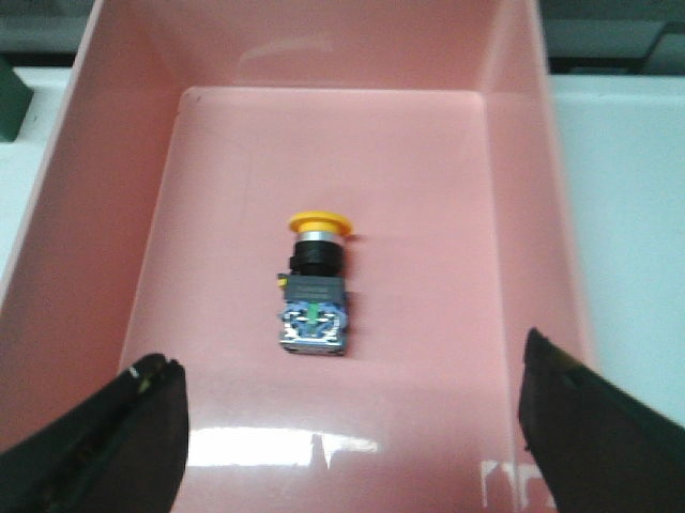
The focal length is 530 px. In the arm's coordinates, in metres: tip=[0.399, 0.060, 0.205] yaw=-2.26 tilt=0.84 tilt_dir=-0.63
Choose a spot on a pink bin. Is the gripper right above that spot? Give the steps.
Pink bin: at (219, 118)
Going straight down, the gripper lands at: (375, 462)
Offset right in the image ≈ -0.101 m
Offset up in the image ≈ 0.228 m
Image right, in the arm's axes = (cos(yaw), sin(yaw)) = (cos(-2.26), sin(-2.26)) = (-0.636, -0.772)
Image up, in the arm's axes = (-sin(yaw), cos(yaw)) = (0.772, -0.636)
Move = offset right * image right + offset up * image up = -0.101 * (-0.636, -0.772) + 0.228 * (0.772, -0.636) = (0.240, -0.067) m
Target = tip + move = (0.399, 0.060) + (0.240, -0.067) = (0.639, -0.007) m
Distance to move = sqrt(0.240^2 + (-0.067)^2) = 0.249 m
Lined up (within 0.02 m)? 0.249 >= 0.02, so no
